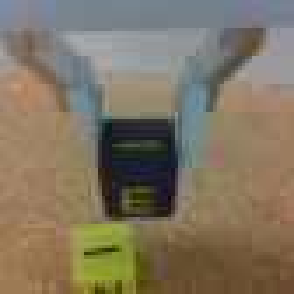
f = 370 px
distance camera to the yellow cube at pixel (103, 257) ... 21 centimeters
